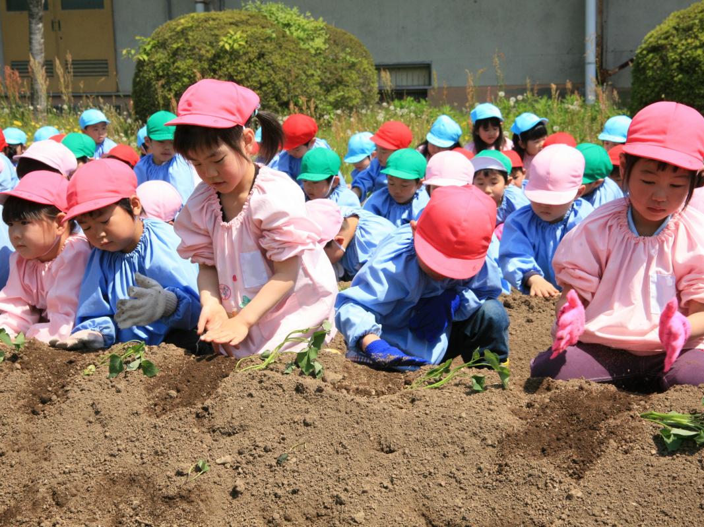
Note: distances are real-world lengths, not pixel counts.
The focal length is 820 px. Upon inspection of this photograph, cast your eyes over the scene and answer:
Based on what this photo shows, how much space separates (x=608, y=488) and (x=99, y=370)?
204 cm

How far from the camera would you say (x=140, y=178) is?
25.1 ft

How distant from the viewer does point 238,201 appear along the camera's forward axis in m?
3.58

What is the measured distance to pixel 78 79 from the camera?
17.6 meters

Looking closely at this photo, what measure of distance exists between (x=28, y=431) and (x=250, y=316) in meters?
0.95

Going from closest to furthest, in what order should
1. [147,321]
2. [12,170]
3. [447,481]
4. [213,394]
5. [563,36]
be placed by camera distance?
[447,481], [213,394], [147,321], [12,170], [563,36]

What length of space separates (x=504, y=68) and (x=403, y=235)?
12380mm

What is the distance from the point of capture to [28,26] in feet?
55.4

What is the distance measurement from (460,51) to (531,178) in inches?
432

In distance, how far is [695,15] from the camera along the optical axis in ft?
36.5

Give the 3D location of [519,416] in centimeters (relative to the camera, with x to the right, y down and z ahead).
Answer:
(58, 53, 284)

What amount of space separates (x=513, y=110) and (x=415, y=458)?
1085 centimetres

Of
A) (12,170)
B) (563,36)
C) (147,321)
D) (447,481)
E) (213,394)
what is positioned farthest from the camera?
(563,36)

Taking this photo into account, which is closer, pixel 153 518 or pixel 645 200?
pixel 153 518

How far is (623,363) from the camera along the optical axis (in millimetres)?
3351

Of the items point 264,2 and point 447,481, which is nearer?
point 447,481

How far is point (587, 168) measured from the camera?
19.5 feet

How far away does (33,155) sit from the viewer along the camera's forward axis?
6317 millimetres

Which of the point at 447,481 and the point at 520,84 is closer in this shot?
the point at 447,481

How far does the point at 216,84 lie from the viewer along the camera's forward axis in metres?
3.46

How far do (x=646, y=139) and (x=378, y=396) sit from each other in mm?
1378

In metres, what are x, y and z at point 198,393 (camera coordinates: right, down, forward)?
(-0.59, 0.50, 3.15)

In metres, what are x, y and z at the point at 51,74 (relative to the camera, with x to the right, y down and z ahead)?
(-6.51, -4.09, 17.84)
